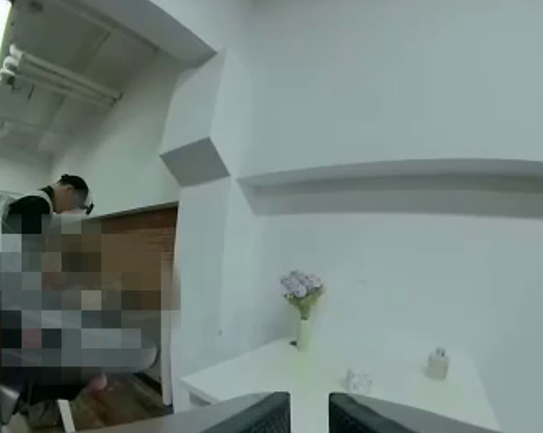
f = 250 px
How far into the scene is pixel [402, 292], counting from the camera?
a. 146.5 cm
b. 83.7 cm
b
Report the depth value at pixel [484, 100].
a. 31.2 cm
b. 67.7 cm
b
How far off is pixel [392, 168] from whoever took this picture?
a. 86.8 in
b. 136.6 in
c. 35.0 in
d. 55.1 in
c
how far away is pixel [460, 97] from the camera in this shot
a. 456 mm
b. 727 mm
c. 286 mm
b
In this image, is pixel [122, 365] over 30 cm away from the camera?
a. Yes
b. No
b
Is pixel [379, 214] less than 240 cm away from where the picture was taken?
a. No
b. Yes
b
